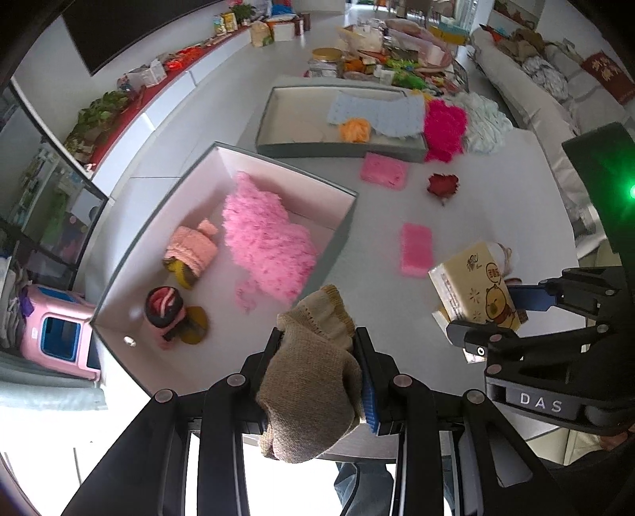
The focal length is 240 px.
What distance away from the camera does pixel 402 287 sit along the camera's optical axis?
298 mm

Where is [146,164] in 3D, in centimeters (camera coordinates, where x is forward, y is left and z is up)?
(110.5, 105.1, 64.7)

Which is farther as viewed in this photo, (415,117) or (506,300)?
(415,117)

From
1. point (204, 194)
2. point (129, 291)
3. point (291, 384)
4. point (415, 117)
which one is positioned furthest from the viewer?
point (415, 117)

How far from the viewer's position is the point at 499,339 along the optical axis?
3.93 inches

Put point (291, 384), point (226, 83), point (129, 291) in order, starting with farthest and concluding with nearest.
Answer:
point (226, 83)
point (129, 291)
point (291, 384)

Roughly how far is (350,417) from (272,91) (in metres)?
0.553

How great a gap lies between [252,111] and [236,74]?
0.736 m

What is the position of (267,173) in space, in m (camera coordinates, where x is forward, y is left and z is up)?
(0.276, 0.063, 0.118)

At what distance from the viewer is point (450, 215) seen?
0.333m

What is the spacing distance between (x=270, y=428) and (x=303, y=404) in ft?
0.044

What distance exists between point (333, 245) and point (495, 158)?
0.441 metres

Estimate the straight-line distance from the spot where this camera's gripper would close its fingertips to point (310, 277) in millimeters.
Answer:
82

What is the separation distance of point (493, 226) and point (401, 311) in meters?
0.227

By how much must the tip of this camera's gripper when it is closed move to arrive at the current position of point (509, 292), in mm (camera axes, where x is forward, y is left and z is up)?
(16, -145, 18)

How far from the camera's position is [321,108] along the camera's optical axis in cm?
40.8

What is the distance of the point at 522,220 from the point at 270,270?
0.445m

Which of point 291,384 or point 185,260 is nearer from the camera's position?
point 291,384

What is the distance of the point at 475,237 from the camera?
12.59 inches

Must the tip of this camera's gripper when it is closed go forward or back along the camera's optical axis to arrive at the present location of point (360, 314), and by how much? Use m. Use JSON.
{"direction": "forward", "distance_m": 0.157}

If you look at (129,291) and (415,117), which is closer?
(129,291)

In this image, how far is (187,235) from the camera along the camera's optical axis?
10.29 inches

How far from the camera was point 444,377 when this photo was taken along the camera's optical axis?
257 mm

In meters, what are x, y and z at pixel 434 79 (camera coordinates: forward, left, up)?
(0.676, -0.460, 0.769)

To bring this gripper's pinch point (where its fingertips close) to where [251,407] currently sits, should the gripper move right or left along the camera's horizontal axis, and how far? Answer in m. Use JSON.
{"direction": "left", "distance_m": 0.021}

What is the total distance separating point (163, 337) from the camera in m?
0.239

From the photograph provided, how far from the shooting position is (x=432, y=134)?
332mm
